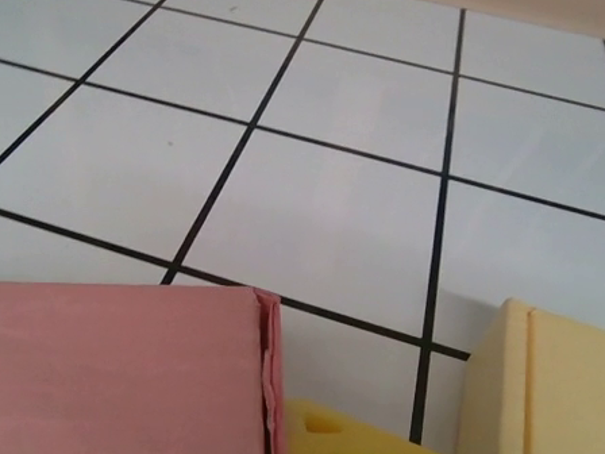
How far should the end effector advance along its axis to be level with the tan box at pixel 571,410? 0.035 metres
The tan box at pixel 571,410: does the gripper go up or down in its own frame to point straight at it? down
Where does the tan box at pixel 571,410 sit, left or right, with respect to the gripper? right
